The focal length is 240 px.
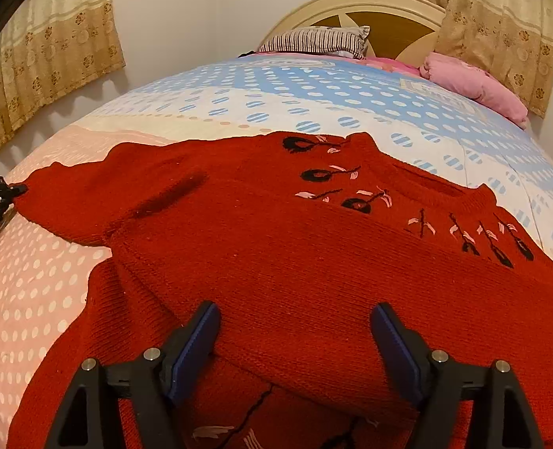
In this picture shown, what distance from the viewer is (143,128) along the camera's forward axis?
325 millimetres

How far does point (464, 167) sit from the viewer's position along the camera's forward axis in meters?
0.231

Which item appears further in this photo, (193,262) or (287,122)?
(287,122)

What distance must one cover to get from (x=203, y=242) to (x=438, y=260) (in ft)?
0.467

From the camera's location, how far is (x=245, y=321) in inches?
4.06

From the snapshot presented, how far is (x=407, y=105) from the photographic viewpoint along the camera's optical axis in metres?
0.403

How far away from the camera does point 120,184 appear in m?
0.199

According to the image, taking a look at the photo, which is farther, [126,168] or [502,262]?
[126,168]

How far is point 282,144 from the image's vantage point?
0.758 ft

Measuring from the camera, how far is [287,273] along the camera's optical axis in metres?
0.121

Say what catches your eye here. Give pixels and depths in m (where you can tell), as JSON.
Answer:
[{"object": "red knit sweater", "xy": [292, 253], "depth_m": 0.131}, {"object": "headboard", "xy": [371, 5]}, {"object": "striped pillow", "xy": [315, 42], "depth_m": 1.087}, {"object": "bed", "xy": [292, 100], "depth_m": 0.368}, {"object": "pink folded blanket", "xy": [477, 84]}]

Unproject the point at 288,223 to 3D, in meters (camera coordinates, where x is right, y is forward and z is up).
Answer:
(0.007, 0.148, 0.000)

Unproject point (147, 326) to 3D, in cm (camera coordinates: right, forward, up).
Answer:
(-6.4, 10.0, -4.8)

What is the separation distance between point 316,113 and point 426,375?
1.067ft

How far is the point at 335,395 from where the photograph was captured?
0.255 ft

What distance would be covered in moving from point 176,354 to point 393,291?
0.344 feet

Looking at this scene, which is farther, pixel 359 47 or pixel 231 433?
pixel 359 47

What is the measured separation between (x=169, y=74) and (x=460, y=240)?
2.070 m
